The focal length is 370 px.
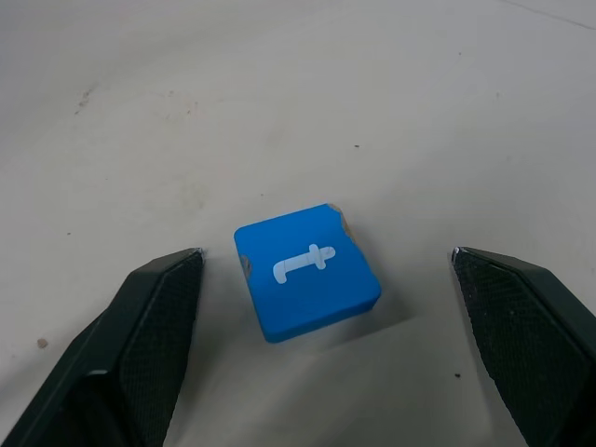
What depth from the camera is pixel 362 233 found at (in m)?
0.11

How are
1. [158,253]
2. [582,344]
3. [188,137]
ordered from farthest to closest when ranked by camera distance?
[188,137], [158,253], [582,344]

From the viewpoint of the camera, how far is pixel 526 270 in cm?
7.4

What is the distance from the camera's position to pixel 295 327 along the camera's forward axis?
3.24 inches

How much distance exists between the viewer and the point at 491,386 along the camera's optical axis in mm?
85

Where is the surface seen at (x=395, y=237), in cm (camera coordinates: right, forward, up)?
(3.0, 10.8, -0.4)

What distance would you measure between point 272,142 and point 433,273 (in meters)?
0.07

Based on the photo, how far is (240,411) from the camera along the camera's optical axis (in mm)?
81

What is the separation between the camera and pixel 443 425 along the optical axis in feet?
0.26

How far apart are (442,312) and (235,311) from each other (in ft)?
0.18

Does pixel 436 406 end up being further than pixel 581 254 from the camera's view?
No

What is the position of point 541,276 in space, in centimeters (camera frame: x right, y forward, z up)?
(5.0, 7.3, -1.1)

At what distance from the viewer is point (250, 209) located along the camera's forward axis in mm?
114

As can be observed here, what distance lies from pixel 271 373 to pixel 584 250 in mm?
96

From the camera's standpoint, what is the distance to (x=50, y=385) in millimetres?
55

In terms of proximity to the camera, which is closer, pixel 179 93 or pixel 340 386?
pixel 340 386

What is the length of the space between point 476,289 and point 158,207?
91 millimetres

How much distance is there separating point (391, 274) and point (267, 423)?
0.05 meters

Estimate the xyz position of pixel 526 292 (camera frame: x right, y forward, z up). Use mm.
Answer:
(44, 69, -13)

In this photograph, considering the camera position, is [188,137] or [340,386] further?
[188,137]

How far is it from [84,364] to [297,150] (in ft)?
0.30

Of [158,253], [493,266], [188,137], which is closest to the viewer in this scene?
[493,266]

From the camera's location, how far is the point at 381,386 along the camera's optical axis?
84 mm
